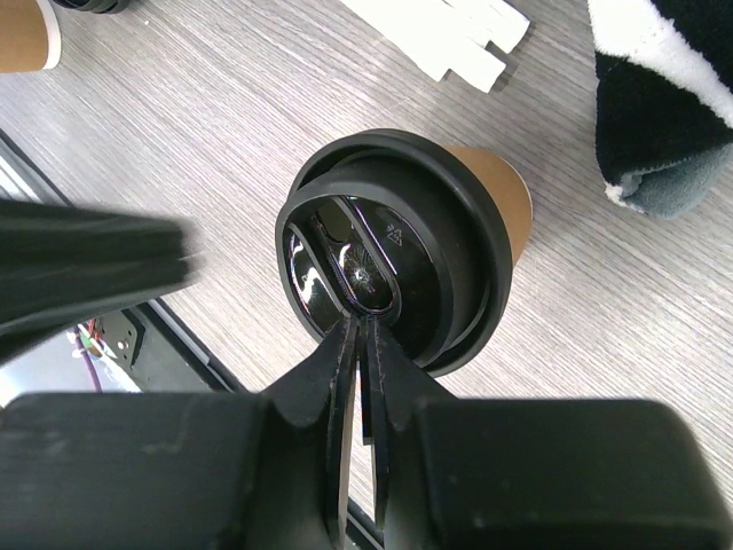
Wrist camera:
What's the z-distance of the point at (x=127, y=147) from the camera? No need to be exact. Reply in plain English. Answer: 0.37 m.
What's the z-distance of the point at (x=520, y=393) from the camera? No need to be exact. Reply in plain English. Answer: 0.25 m.
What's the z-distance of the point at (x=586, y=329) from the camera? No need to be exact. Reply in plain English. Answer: 0.22 m.
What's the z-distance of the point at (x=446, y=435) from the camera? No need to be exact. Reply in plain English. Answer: 0.04 m.
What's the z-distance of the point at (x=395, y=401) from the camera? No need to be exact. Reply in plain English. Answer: 0.08 m.
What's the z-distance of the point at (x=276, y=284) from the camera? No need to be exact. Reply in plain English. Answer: 0.33 m.
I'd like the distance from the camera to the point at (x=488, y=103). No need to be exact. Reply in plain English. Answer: The point at (x=488, y=103) sits about 0.21 m away.
